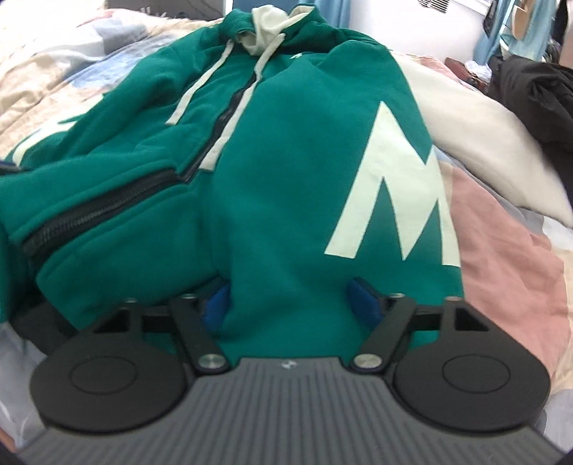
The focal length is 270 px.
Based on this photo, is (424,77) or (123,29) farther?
(123,29)

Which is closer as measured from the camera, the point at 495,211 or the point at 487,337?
the point at 487,337

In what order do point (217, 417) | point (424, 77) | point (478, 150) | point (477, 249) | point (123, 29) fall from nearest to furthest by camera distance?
1. point (217, 417)
2. point (477, 249)
3. point (478, 150)
4. point (424, 77)
5. point (123, 29)

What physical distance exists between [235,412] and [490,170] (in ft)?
1.179

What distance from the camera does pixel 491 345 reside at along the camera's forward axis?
5.3 cm

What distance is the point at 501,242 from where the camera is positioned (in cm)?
21.1

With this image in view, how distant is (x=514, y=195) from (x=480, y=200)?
3.19 inches

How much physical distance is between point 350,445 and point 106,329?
0.079m

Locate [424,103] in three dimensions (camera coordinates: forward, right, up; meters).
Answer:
(0.306, 0.184, 0.170)

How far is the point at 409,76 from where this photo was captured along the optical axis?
33.8 cm

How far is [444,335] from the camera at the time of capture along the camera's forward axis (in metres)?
0.063

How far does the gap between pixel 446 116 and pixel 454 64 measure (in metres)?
1.849

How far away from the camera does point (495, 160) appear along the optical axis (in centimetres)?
26.6

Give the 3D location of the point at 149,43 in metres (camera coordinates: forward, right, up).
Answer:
(0.593, -0.434, 0.565)

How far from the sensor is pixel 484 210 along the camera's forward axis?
23.3 centimetres

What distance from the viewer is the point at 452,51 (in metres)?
1.474

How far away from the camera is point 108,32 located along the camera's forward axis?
18.76 inches

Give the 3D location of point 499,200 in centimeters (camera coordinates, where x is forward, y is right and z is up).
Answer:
(25.4, 25.8, 3.2)

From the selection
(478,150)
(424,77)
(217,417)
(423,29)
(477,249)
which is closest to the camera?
(217,417)

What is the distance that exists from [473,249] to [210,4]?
157.7cm

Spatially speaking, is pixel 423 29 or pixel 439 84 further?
pixel 423 29

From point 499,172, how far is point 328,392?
0.351m

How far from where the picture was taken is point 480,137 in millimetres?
280
